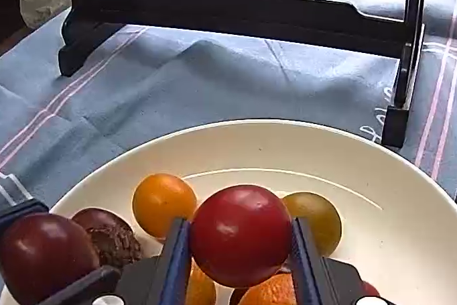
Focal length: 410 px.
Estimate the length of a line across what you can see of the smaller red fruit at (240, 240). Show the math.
Real size ≈ 3.1 cm
Opposite edges: (240, 185), (240, 288)
Apparent size = 288 - 185 = 103 px
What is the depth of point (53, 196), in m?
0.28
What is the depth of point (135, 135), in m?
0.32
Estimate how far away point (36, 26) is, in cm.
113.1
